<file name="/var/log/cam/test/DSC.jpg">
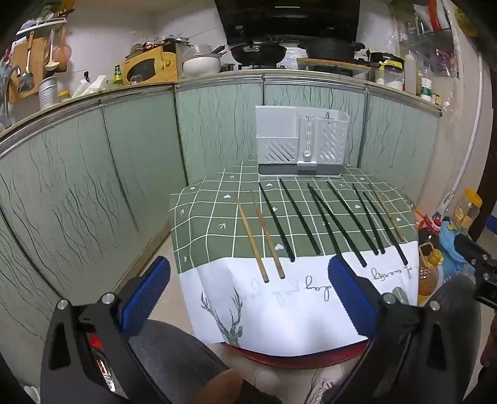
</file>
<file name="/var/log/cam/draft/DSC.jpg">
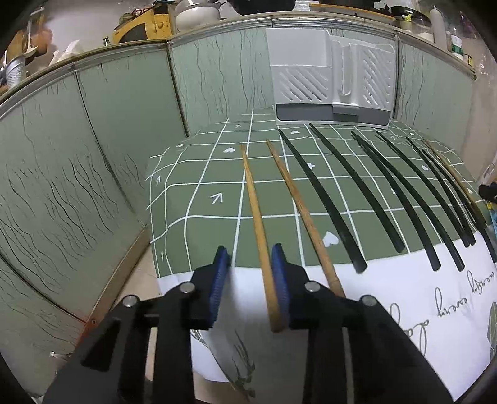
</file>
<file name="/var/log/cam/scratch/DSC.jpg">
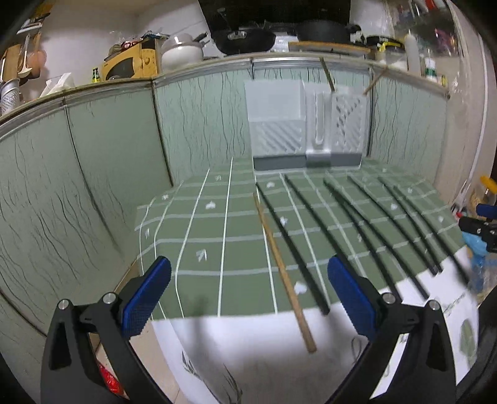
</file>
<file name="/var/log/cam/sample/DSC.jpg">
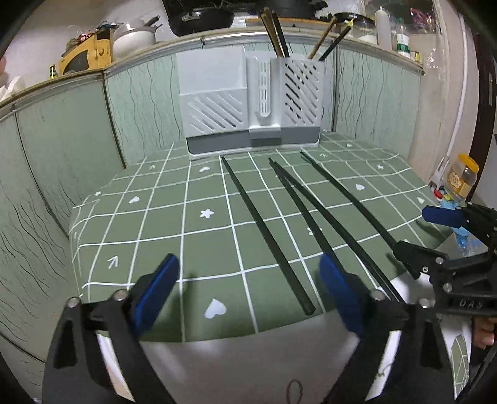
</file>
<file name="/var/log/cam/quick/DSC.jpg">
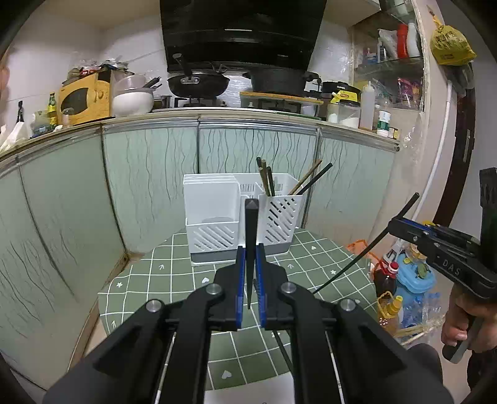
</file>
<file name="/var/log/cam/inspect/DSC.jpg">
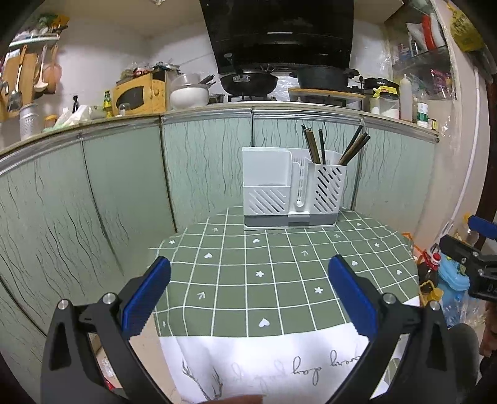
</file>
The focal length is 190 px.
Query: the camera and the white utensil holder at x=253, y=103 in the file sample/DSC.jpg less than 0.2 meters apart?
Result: No.
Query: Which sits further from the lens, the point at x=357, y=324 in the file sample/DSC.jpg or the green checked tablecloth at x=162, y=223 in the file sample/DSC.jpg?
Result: green checked tablecloth at x=162, y=223 in the file sample/DSC.jpg
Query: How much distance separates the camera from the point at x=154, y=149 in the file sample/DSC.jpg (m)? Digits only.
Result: 0.703
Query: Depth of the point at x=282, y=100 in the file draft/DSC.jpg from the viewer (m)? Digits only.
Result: 0.283
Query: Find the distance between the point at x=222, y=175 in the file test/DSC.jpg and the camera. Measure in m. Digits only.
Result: 0.516
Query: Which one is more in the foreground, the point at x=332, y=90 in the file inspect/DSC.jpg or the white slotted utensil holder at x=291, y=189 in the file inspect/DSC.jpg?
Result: white slotted utensil holder at x=291, y=189 in the file inspect/DSC.jpg
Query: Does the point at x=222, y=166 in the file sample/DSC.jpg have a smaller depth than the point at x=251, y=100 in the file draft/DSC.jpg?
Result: Yes.
